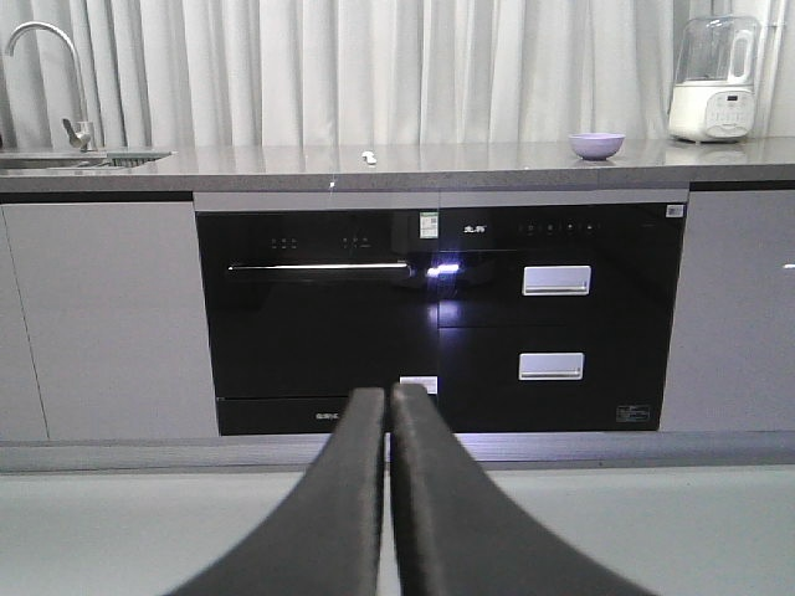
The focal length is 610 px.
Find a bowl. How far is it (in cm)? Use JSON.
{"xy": [596, 145], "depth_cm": 149.7}
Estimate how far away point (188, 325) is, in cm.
155.4
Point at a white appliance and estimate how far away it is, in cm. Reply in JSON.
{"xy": [713, 81], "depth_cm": 182.4}
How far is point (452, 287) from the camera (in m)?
1.528
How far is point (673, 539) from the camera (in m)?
1.410
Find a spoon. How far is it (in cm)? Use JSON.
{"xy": [368, 157], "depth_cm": 164.8}
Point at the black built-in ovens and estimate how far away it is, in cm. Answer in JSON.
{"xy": [435, 312], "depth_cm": 154.8}
